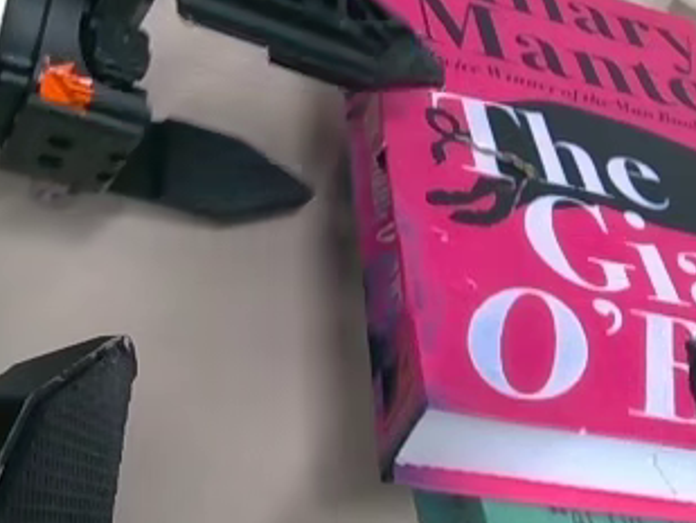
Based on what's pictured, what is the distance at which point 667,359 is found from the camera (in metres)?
0.221

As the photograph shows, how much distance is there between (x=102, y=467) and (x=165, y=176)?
0.188 metres

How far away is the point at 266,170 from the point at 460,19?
0.287ft

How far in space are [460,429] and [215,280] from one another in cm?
10.7

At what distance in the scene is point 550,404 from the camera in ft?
0.644

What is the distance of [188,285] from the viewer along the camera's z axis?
0.867 feet

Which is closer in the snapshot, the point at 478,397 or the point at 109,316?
the point at 478,397

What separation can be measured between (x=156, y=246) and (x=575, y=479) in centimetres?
14.0

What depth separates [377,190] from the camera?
0.244 m

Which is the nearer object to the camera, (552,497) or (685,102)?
(552,497)

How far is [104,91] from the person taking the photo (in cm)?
21.0

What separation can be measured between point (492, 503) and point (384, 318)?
5.1 cm

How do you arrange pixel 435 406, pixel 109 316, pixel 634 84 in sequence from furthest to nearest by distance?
pixel 634 84 → pixel 109 316 → pixel 435 406

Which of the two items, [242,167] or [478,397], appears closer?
[478,397]

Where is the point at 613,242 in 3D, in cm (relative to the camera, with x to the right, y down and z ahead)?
(7.4, -0.5, 24.8)

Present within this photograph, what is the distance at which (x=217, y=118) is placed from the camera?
32.6 centimetres

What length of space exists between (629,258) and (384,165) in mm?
73

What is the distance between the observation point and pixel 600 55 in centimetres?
32.7

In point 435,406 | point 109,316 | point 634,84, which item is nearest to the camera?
point 435,406

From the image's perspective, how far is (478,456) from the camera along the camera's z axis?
199mm

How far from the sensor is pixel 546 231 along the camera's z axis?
0.790 feet

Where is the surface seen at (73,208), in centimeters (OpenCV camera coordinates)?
(-8.5, -1.6, 26.8)

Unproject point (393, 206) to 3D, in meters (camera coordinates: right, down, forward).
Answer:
(0.011, -0.014, 0.228)
